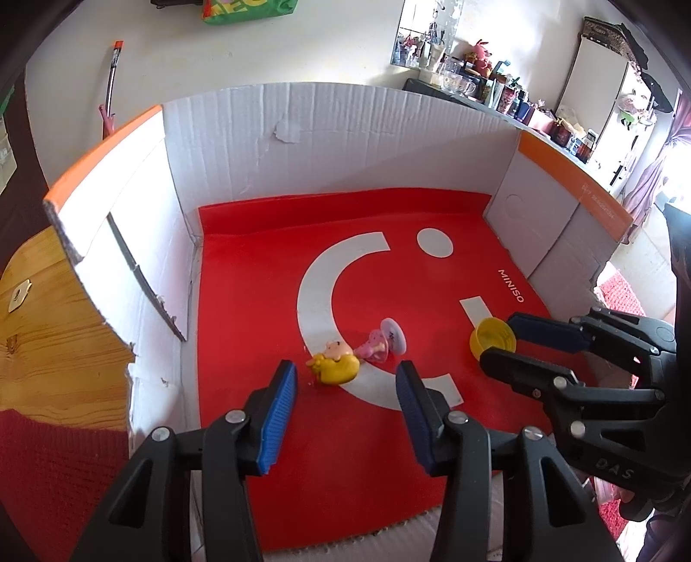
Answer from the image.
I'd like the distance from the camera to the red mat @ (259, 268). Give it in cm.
16.6 centimetres
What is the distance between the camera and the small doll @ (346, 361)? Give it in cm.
11.6 centimetres
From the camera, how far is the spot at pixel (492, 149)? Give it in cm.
17.7 centimetres
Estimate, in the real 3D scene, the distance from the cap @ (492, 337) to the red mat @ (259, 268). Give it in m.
0.158 metres
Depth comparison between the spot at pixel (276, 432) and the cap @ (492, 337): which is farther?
The cap @ (492, 337)
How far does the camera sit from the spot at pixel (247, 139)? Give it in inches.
5.3 inches
